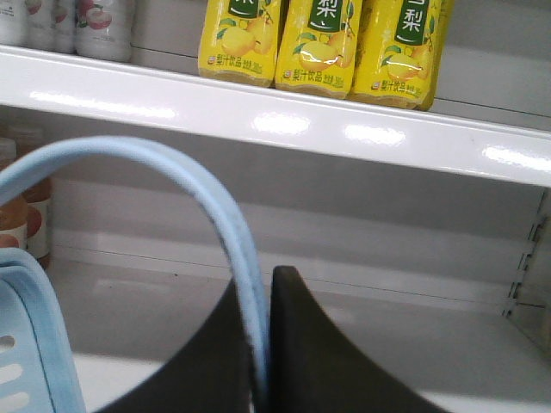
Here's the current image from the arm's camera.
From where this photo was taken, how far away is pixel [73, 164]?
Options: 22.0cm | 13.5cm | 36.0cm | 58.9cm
58.9cm
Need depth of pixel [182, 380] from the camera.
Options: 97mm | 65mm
65mm
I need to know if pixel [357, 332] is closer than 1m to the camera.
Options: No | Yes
Yes
